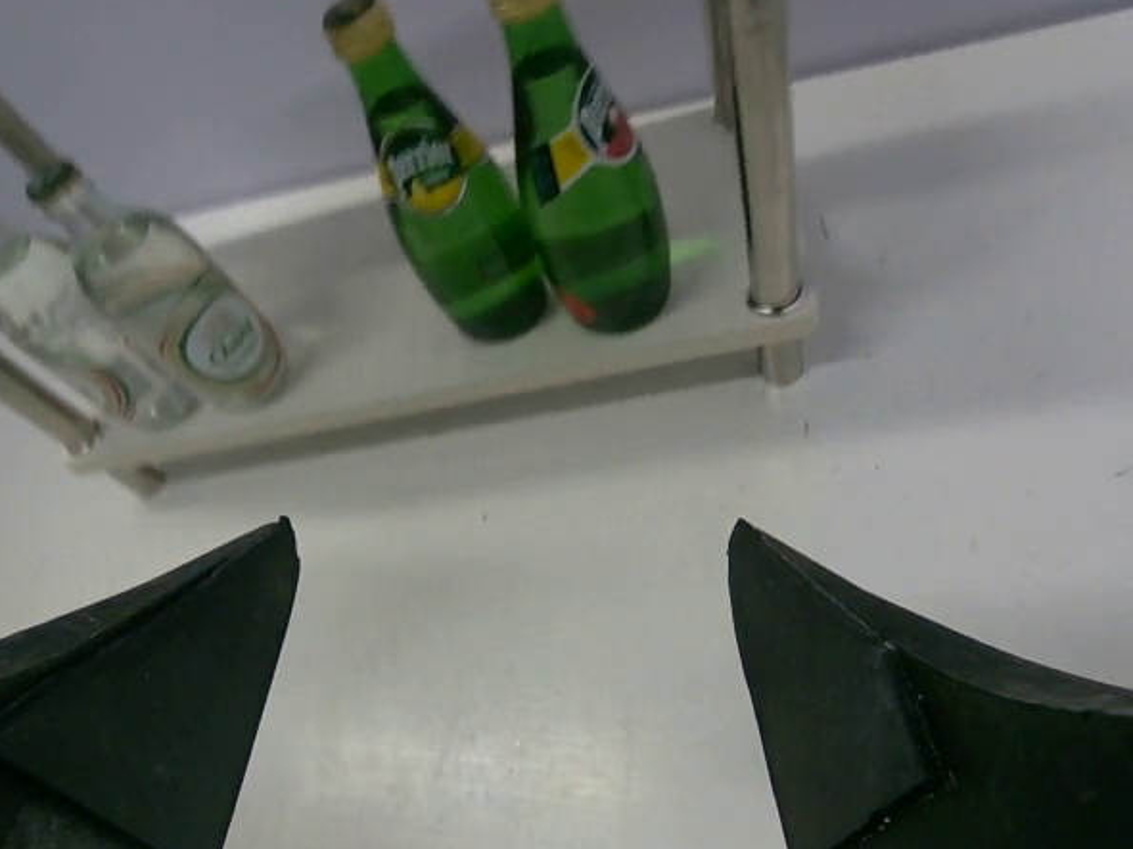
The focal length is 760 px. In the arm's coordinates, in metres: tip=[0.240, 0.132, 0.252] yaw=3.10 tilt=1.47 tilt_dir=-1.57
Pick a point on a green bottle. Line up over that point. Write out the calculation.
Green bottle: at (453, 209)
Where the gripper would land: (707, 774)
Error right in the image ≈ -0.069 m
Error up in the image ≈ 0.229 m
Image right, in the arm's axes = (cos(yaw), sin(yaw)) = (cos(3.10), sin(3.10)) = (-0.999, 0.042)
Image up, in the arm's axes = (-sin(yaw), cos(yaw)) = (-0.042, -0.999)
Move = error right × image right + error up × image up = -0.069 × (-0.999, 0.042) + 0.229 × (-0.042, -0.999) = (0.059, -0.232) m
Target = tip + move = (0.240, 0.132) + (0.059, -0.232) = (0.299, -0.100) m
Distance to move = √(0.059² + (-0.232)²) = 0.239 m
Lined up already (within 0.02 m)? 0.239 ≥ 0.02, so no
